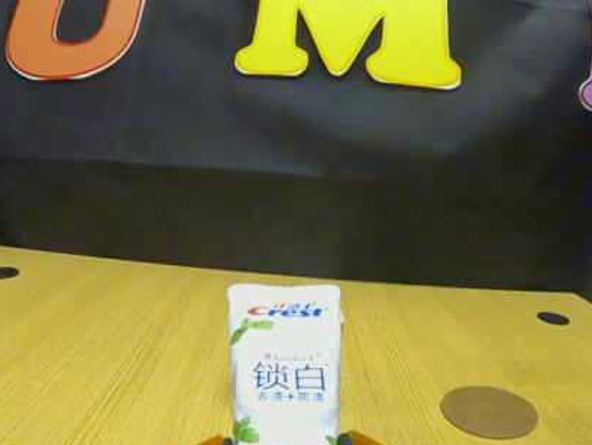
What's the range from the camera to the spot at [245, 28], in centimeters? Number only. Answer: 62.7
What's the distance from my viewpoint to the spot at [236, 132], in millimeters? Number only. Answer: 641
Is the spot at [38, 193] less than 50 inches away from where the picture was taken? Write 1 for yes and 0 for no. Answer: 1
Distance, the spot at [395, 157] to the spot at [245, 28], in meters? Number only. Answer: 0.307
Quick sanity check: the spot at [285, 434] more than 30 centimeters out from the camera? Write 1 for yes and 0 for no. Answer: 0
